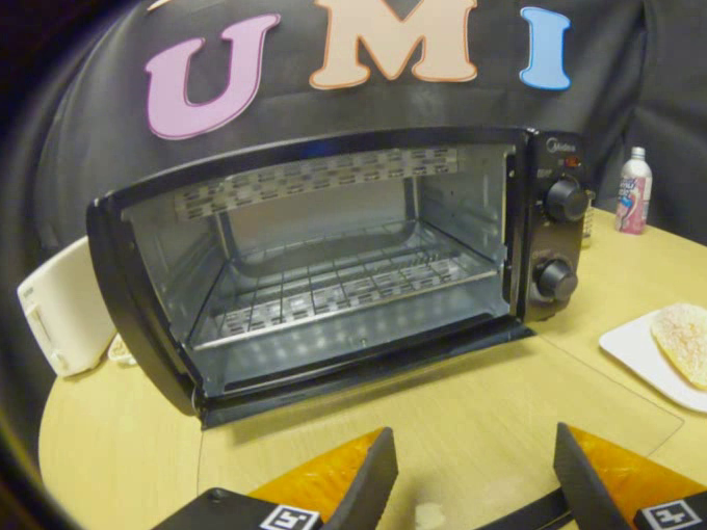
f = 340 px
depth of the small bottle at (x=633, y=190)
45.8 cm

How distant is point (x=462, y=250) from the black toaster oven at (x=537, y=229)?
9.5 cm

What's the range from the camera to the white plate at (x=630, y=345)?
21.5 cm

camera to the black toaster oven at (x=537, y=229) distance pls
22.2 cm

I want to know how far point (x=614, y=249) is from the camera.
44.8 cm

